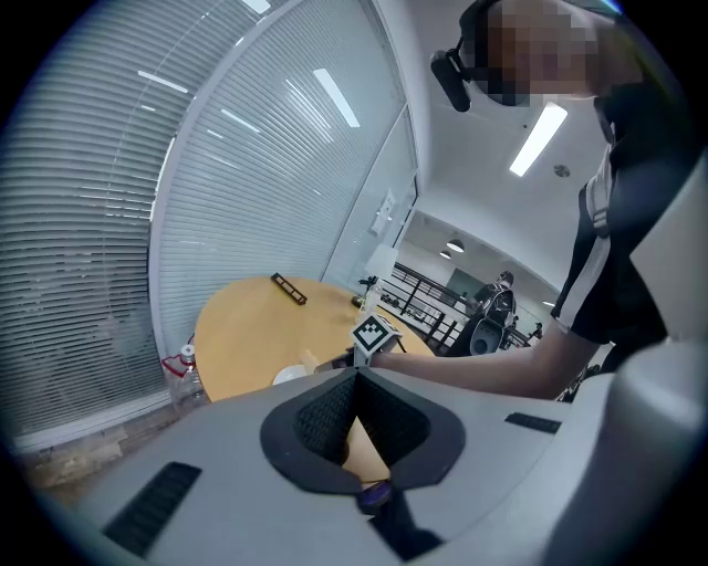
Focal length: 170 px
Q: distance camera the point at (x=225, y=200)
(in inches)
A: The z-distance from the camera to the point at (x=225, y=200) is 18.9 inches.
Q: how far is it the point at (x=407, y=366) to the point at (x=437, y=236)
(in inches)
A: The point at (x=437, y=236) lies at a distance from the point at (x=407, y=366) of about 177.4 inches.
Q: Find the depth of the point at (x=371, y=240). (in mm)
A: From the viewpoint of this photo, the point at (x=371, y=240) is 1872 millimetres away.
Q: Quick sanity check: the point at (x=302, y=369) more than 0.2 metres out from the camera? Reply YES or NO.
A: YES
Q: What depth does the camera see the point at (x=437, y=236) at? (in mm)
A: The point at (x=437, y=236) lies at roughly 4025 millimetres from the camera.
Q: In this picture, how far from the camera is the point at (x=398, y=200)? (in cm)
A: The distance from the camera to the point at (x=398, y=200) is 202.6 centimetres.
